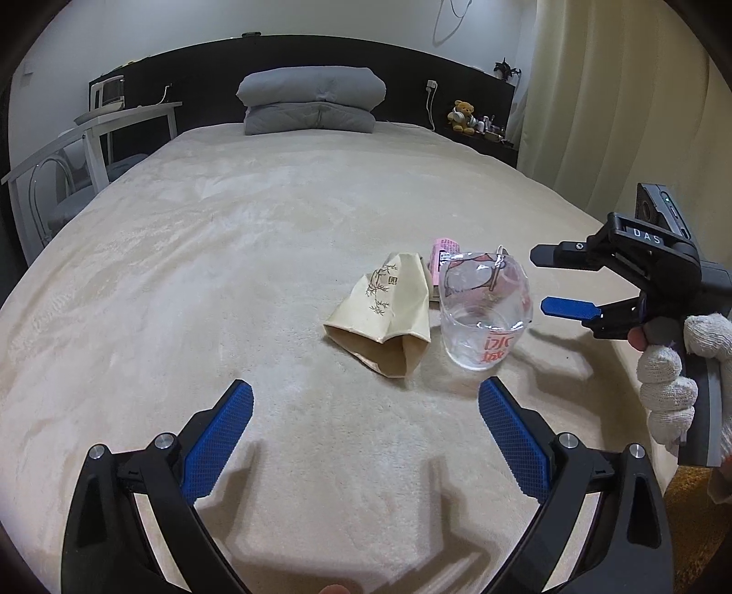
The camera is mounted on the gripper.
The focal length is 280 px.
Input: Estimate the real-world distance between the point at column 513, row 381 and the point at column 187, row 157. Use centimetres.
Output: 96.8 cm
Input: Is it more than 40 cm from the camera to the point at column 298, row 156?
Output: yes
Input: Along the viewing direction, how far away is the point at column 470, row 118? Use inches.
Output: 62.9 in
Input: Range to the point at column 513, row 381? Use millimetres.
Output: 194 mm
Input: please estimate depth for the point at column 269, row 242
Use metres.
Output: 0.291 m
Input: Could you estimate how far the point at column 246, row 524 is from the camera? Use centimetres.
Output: 10.1 cm
